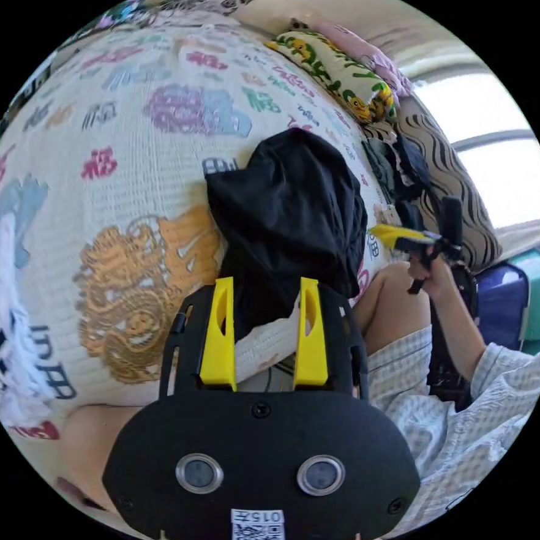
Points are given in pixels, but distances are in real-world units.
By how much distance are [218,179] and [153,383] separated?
281 millimetres

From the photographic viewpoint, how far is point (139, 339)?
150 mm

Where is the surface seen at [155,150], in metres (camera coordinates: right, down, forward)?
(-0.165, -0.176, 0.180)

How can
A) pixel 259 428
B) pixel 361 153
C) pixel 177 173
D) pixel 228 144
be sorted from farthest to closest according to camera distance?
pixel 361 153, pixel 228 144, pixel 177 173, pixel 259 428

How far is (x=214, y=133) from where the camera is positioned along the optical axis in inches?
9.34

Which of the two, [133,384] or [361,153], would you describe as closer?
[133,384]

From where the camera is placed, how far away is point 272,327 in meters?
0.257

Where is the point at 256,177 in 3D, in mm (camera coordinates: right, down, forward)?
(-20, -139, 239)

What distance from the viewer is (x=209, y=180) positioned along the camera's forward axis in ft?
0.702

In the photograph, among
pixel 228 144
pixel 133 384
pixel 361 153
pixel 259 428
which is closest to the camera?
pixel 259 428

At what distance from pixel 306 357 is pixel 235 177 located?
0.800 feet

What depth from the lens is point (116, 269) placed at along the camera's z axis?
147 mm

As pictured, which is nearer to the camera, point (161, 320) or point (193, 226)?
point (161, 320)

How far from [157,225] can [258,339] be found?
0.209 m

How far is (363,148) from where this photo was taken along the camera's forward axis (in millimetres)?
781

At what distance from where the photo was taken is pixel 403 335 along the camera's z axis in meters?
0.407

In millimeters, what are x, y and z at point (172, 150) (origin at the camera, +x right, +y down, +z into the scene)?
(-143, -181, 196)

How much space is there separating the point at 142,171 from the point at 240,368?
31.0 cm

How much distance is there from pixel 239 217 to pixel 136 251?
136 mm

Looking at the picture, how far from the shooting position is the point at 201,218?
21.6cm

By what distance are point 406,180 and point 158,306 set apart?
115.7cm

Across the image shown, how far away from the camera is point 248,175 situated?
0.235 m

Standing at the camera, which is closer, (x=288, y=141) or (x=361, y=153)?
(x=288, y=141)
